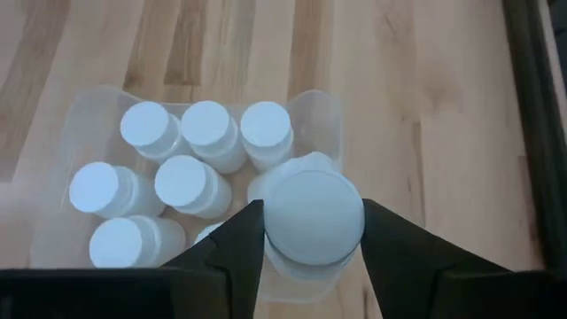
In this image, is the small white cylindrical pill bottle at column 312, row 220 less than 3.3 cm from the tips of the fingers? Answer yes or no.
Yes.
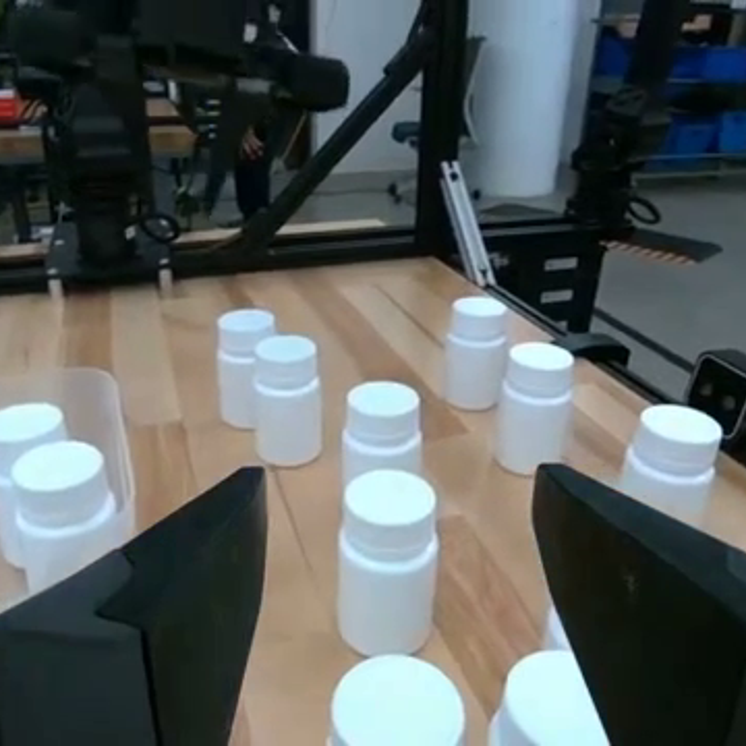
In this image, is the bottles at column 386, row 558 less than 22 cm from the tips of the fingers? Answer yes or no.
Yes.
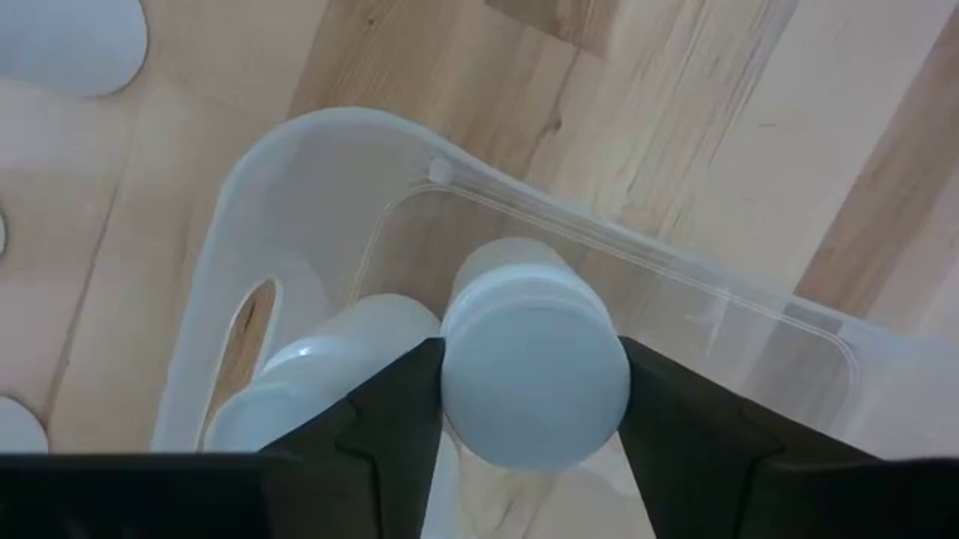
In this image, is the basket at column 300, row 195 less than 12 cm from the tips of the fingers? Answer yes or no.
Yes.
